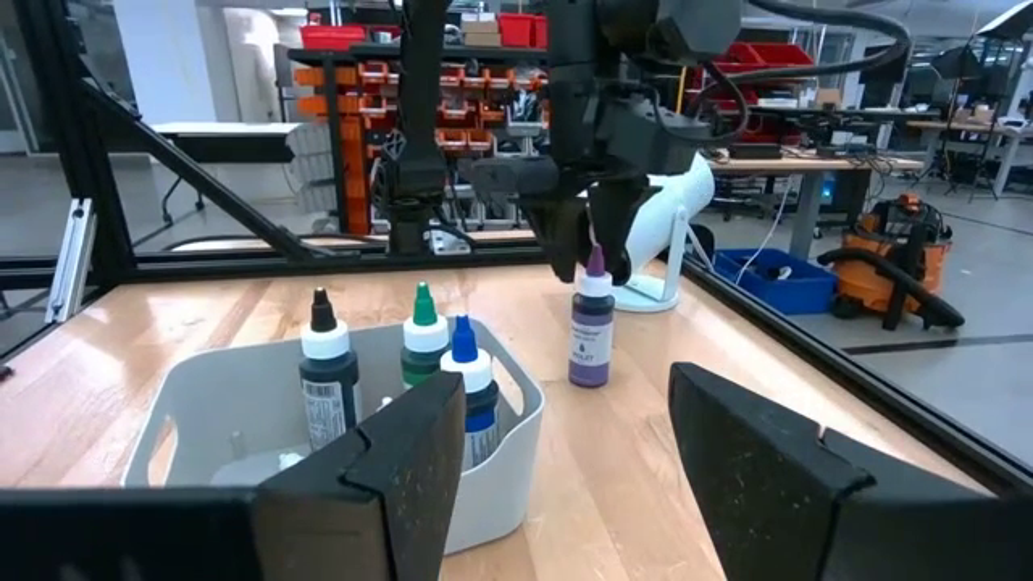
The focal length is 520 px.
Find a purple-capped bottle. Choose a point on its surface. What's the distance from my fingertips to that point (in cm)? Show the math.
Where the fingertips would meet: pixel (570, 381), depth ≈ 10.9 cm
Purple-capped bottle: pixel (593, 297), depth ≈ 41.5 cm
Ahead = object depth - fingertip depth = 41.5 - 10.9 = 30.6 cm
Right of the fingertips ≈ 4.7 cm
Down from the fingertips ≈ -1.4 cm
Distance = √(ahead² + right² + down²) = √(30.6² + 4.7² + (-1.4)²) = 31.0 cm
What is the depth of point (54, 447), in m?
0.356
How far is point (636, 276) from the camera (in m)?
0.638
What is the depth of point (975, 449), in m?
0.349
